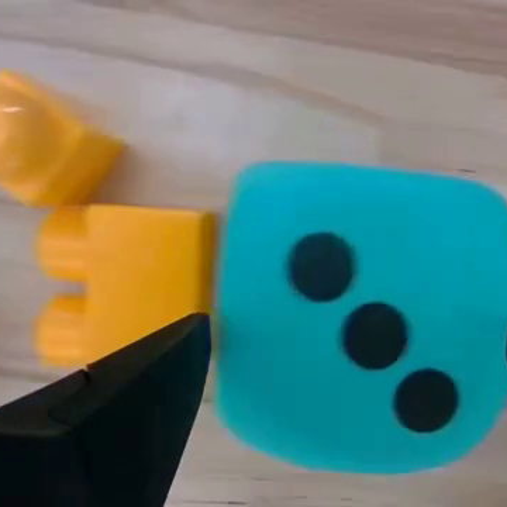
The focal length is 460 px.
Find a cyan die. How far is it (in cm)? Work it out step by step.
Location: (369, 331)
Edges: (361, 471), (379, 168)
Apparent size = sqrt((379 - 361)^2 + (471 - 168)^2) = 304 px
Real size ≈ 7.7 cm
Depth = focal length * real size / apparent size = 460 * 7.7 / 304 = 11.7 cm
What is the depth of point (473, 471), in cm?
20.8
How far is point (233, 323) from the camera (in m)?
0.111
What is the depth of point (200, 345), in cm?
9.9
